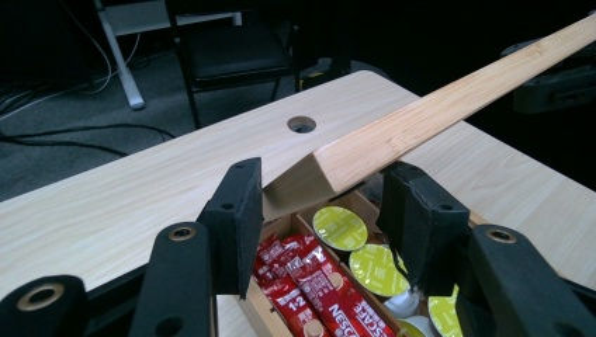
Camera-to-point x=207, y=34 range?
Options: 1.29 meters | 0.90 meters
=> 1.29 meters
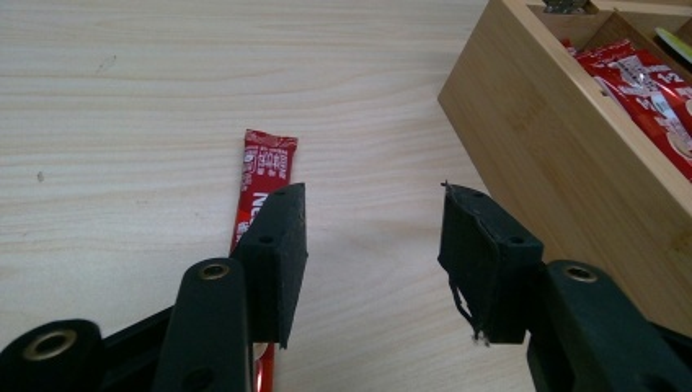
Camera-to-point x=640, y=167 range?
Options: 0.13 meters | 0.06 meters
=> 0.13 meters
